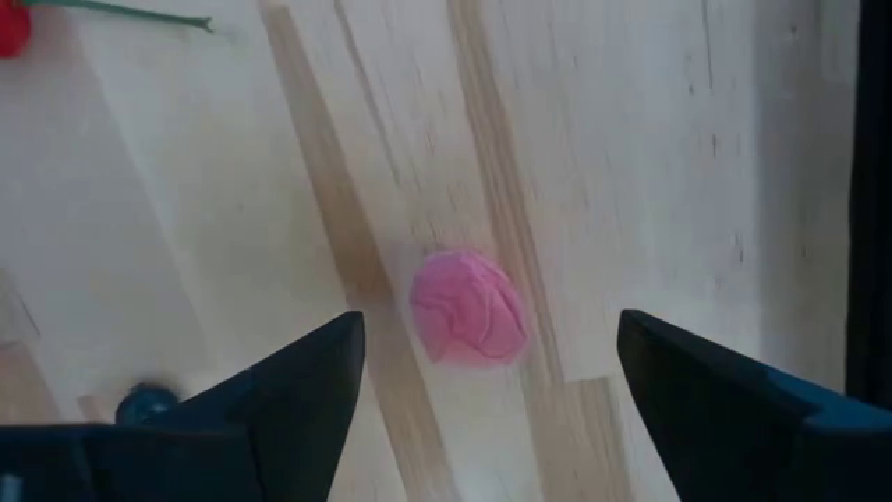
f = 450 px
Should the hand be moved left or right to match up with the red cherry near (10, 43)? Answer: left
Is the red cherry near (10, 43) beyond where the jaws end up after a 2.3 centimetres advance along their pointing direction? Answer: no
